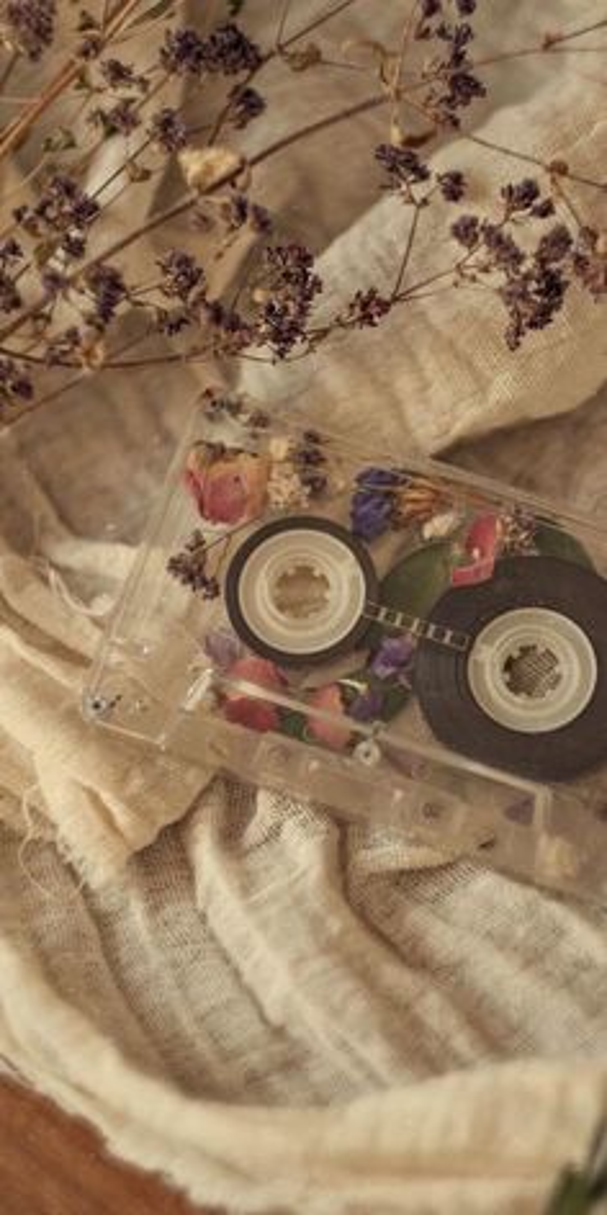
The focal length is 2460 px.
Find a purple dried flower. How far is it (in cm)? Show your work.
Position in the image: (286, 297)
Edges: (279, 356), (294, 245)
Size in the image = sqrt((294 - 279)**2 + (356 - 245)**2) = 112 px
Real size ~ 1.8 cm
Distance = focal length * real size / size in the image = 2460 * 1.8 / 112 = 39.5 cm
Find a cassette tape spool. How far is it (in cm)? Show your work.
Position in the image: (302, 590)
Edges: (227, 611), (374, 570)
Size in the image = sqrt((374 - 227)**2 + (611 - 570)**2) = 153 px
Real size ~ 2.7 cm
Distance = focal length * real size / size in the image = 2460 * 2.7 / 153 = 43.4 cm
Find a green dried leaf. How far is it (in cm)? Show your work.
Position in the image: (415, 585)
Edges: (369, 644), (448, 541)
Size in the image = sqrt((448 - 369)**2 + (644 - 541)**2) = 130 px
Real size ~ 2.3 cm
Distance = focal length * real size / size in the image = 2460 * 2.3 / 130 = 43.5 cm
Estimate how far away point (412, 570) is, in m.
0.437
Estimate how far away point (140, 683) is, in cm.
42.6
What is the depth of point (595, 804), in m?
0.426
